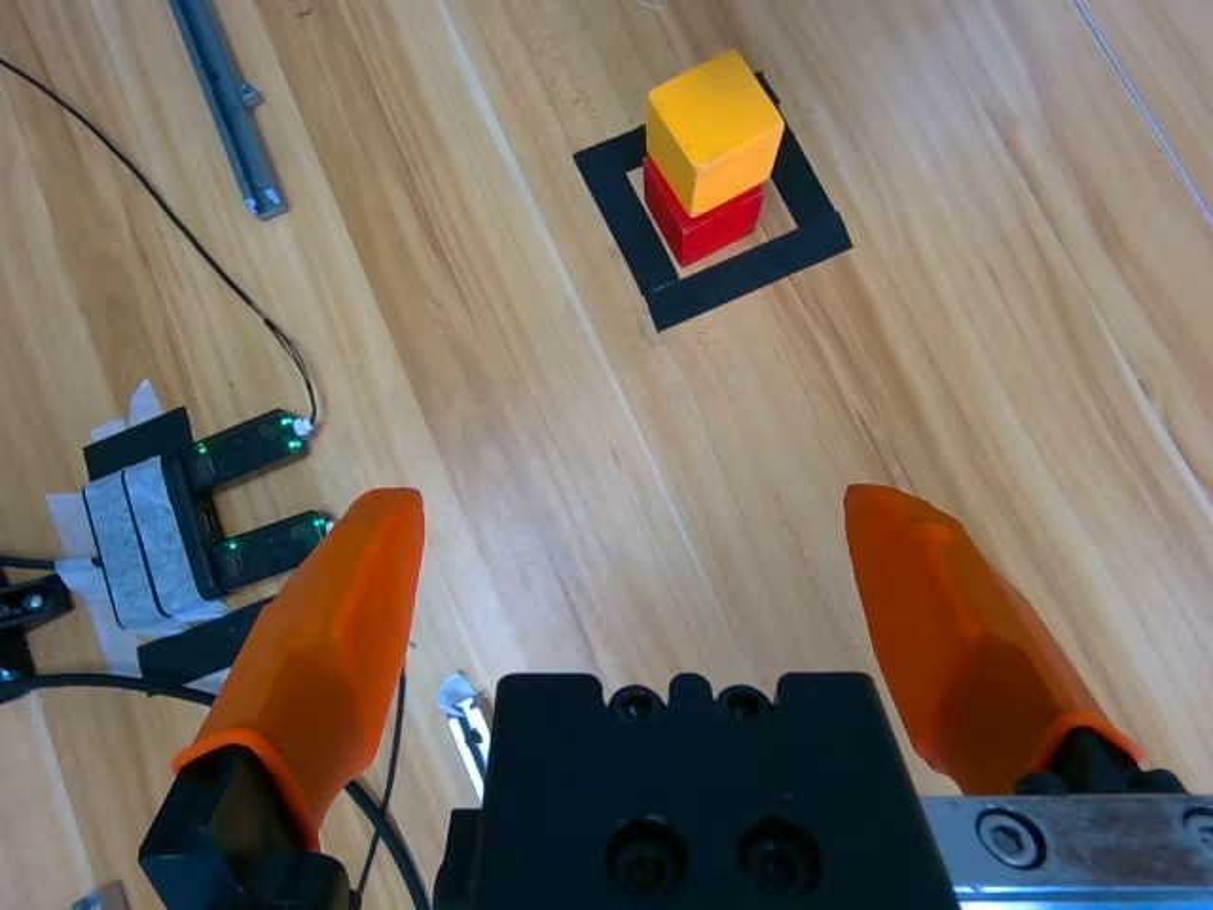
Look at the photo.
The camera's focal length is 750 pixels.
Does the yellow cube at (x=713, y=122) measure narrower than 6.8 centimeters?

Yes.

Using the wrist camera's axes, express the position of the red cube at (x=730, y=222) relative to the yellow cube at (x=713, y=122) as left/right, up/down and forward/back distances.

Right: 1.5 centimeters; down: 2.1 centimeters; forward: 5.2 centimeters.

